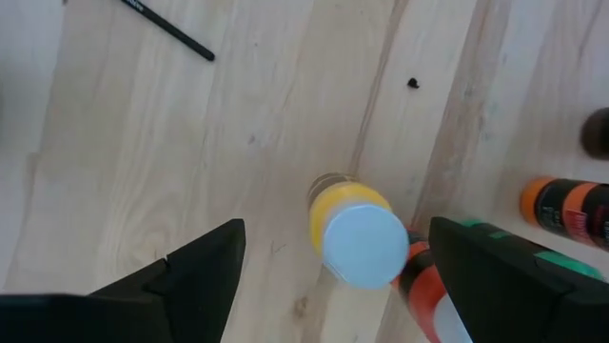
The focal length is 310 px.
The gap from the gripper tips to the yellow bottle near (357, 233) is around 0.7 inches.
